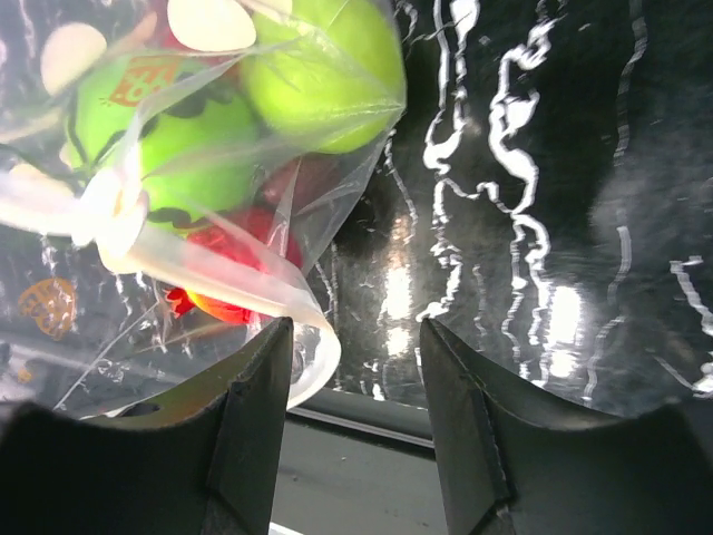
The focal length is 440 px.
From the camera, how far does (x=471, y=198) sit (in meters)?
0.263

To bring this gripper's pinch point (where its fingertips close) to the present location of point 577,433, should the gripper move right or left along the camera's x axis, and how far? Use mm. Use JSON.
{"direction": "right", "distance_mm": 24}

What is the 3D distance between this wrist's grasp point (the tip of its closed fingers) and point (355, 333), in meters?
0.177

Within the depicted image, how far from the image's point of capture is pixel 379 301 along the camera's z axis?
1.012 ft

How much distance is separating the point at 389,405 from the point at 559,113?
227mm

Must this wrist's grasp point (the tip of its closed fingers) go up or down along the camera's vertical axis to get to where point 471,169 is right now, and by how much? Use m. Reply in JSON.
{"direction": "up", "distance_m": 0.080}

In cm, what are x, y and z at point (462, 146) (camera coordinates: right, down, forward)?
(6.0, -7.4, 25.7)

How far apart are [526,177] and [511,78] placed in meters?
0.054

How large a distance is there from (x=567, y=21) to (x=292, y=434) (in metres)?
0.352

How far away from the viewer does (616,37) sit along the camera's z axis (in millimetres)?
213

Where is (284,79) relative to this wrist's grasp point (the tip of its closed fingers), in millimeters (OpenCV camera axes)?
(-32, -104, 41)

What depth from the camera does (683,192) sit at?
21.8 centimetres

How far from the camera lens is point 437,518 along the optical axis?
335 millimetres

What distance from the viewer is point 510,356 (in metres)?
0.279

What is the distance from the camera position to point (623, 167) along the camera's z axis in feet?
0.742

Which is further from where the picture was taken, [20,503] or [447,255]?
[447,255]

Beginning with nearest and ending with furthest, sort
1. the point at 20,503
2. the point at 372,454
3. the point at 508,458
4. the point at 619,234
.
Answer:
the point at 20,503 < the point at 508,458 < the point at 619,234 < the point at 372,454

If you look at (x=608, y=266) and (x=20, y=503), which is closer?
(x=20, y=503)

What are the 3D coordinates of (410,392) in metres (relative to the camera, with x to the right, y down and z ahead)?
(0.036, 0.088, 0.318)

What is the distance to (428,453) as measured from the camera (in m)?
0.327

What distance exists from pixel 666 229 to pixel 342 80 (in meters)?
0.182

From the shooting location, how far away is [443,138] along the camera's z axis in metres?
0.261

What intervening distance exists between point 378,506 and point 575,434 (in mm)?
360

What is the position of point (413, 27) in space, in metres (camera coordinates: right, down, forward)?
(0.031, -0.142, 0.251)

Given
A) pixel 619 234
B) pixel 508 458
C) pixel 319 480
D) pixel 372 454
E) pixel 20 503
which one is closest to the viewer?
pixel 20 503

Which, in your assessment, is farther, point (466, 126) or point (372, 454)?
point (372, 454)

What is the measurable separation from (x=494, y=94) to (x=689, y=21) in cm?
9.0
